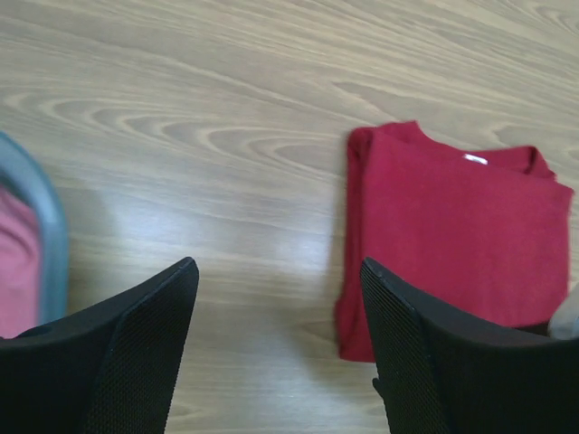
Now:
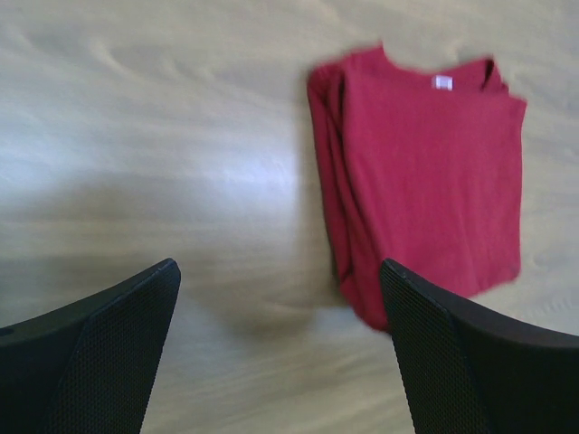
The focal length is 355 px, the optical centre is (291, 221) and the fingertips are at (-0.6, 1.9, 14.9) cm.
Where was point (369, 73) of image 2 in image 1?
[399, 138]
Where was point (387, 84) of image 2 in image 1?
[414, 148]
